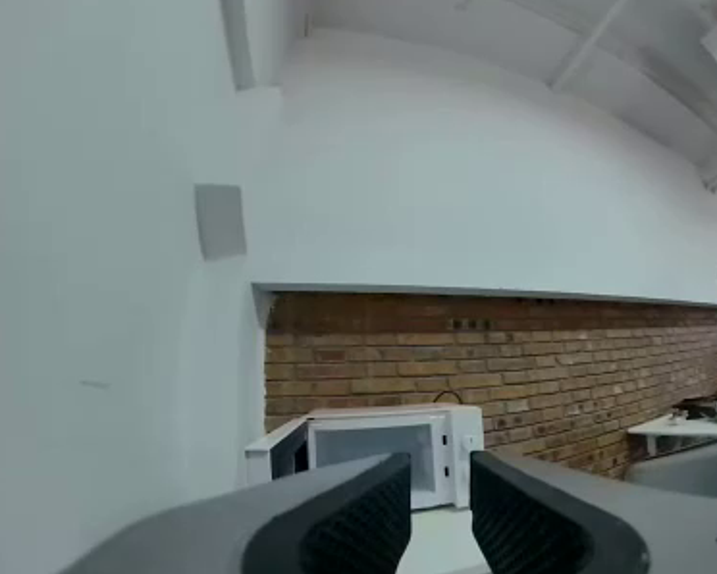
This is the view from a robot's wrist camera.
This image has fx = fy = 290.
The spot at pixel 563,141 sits 54.2 inches from the camera.
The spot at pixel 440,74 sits 57.9 inches from the camera.
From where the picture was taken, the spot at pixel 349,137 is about 47.1 inches away.
